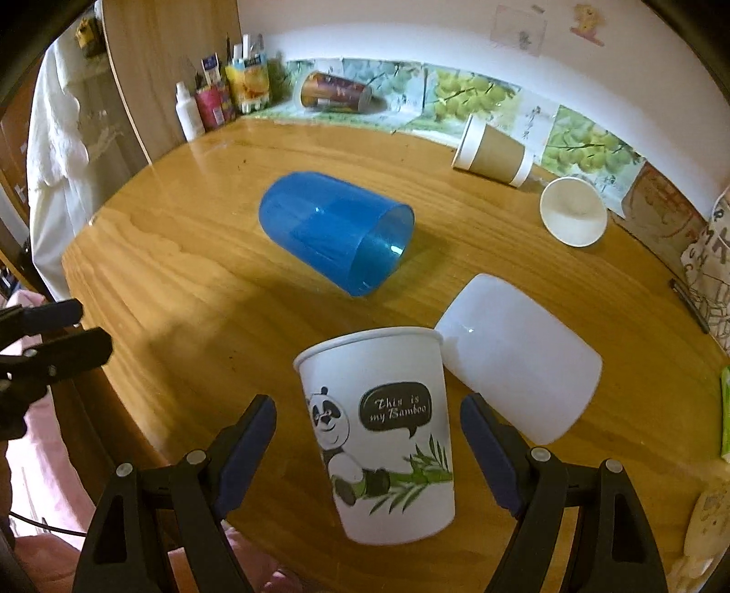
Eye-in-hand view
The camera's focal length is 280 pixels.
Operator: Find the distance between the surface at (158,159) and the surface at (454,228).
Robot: That's roughly 56 cm.
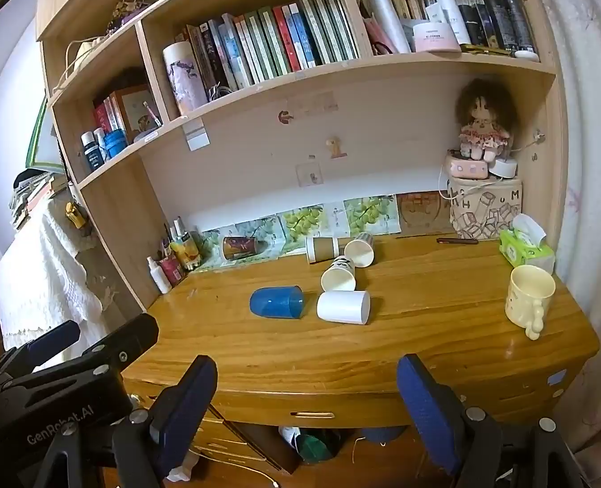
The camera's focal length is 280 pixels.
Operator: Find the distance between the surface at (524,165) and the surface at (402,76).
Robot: That's roughly 38 cm.
